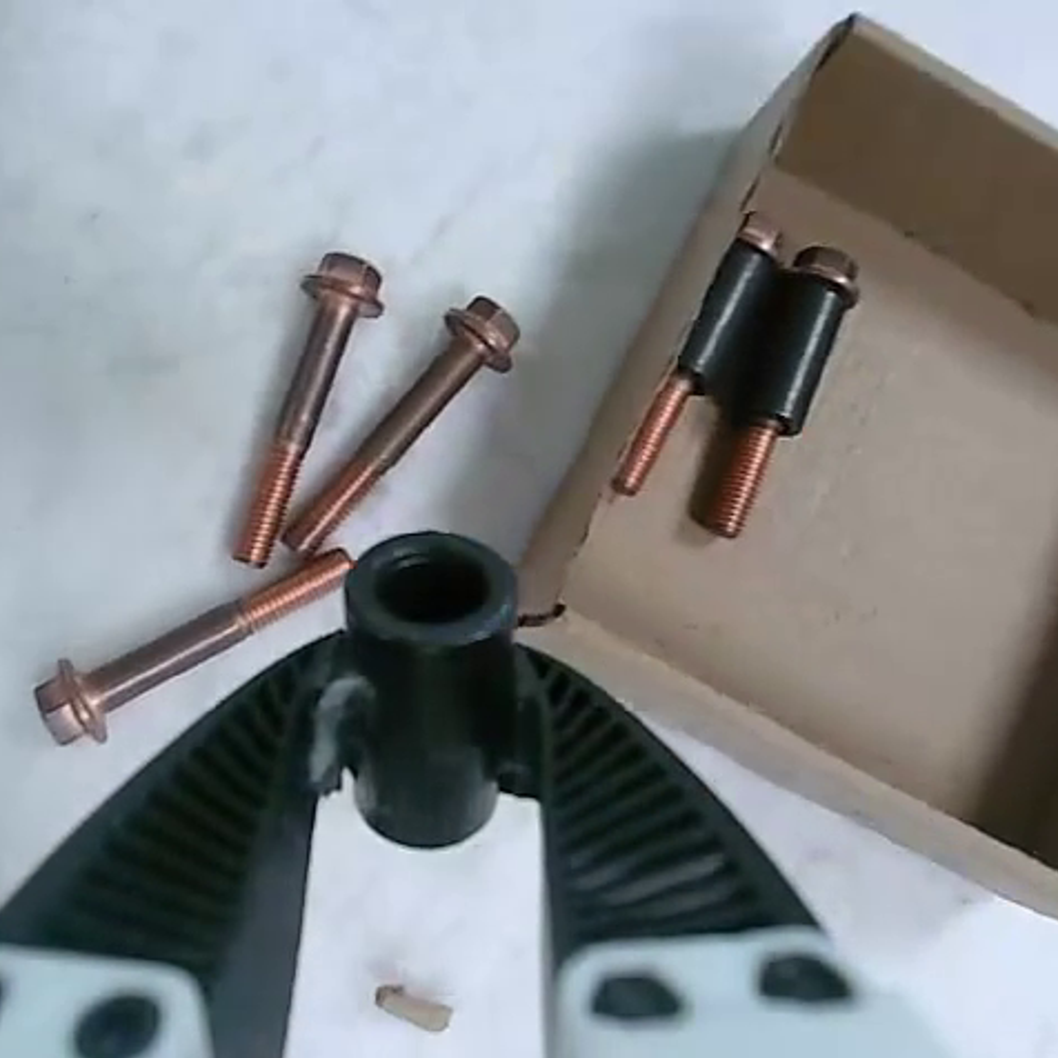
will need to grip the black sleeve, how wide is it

0.9 inches

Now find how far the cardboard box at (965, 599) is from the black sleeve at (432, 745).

8.0 inches

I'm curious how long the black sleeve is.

1.6 inches

